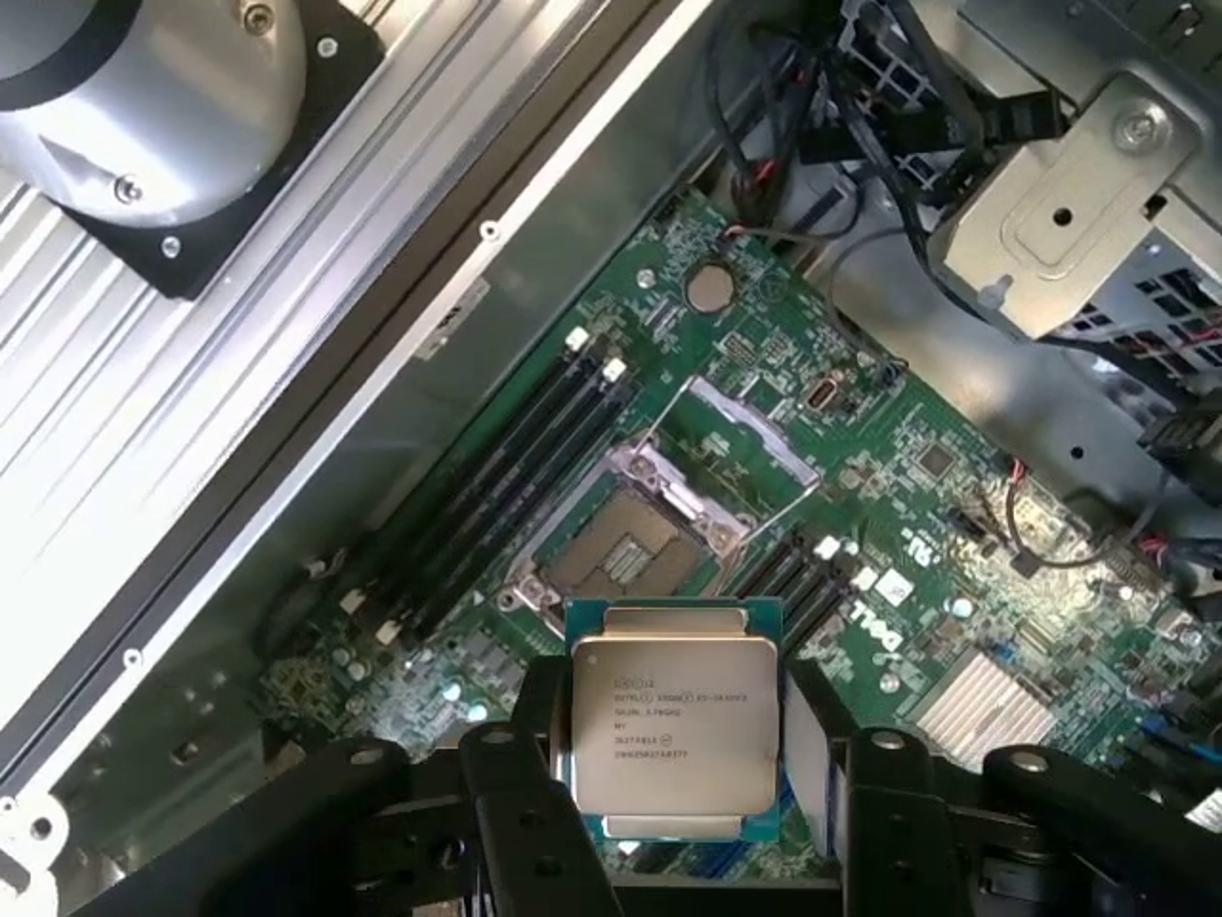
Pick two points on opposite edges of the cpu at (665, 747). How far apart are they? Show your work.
Physical span ≈ 4.3 cm
Edge pixels: (664, 837), (668, 598)
Span in pixels = √((668 − 664)² + (837 − 598)²) = 239 px
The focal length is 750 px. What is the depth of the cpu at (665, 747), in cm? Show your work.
Depth = focal length × physical span ÷ span in pixels = 750 × 4.3 ÷ 239 = 13.5 cm
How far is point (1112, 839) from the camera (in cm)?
8.3
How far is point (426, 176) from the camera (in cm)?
35.2
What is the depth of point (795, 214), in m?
0.341
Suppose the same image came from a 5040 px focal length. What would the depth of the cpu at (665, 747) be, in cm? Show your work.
Depth = focal length × physical span ÷ span in pixels = 5040 × 4.3 ÷ 239 = 90.7 cm
